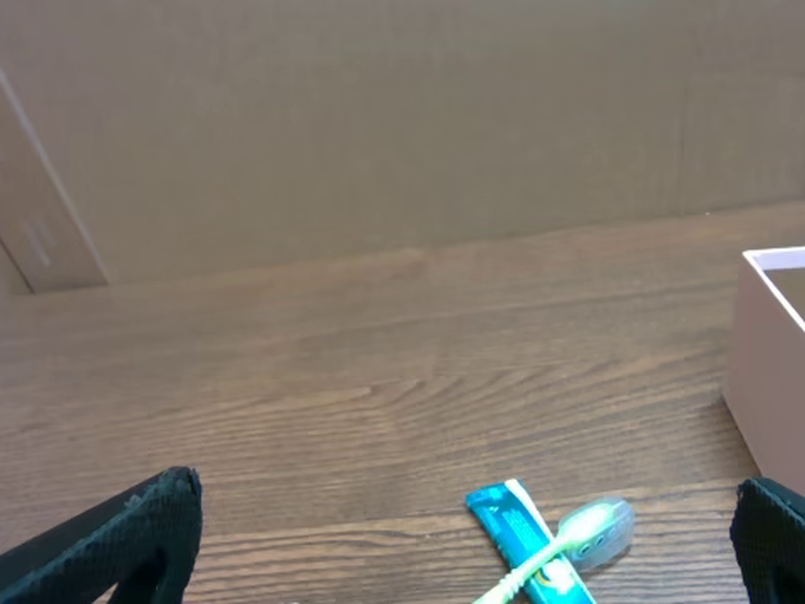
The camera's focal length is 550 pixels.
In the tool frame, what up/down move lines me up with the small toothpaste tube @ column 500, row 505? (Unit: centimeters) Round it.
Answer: 15 down
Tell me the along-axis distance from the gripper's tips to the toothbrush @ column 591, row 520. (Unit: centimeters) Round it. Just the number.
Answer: 12
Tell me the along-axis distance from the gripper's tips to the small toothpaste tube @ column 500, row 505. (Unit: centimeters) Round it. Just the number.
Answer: 14
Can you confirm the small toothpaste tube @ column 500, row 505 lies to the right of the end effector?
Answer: yes
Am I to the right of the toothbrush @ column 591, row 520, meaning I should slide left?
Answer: no
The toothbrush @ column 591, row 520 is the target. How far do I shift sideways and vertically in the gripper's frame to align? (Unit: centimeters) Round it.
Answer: 6 right; 14 down
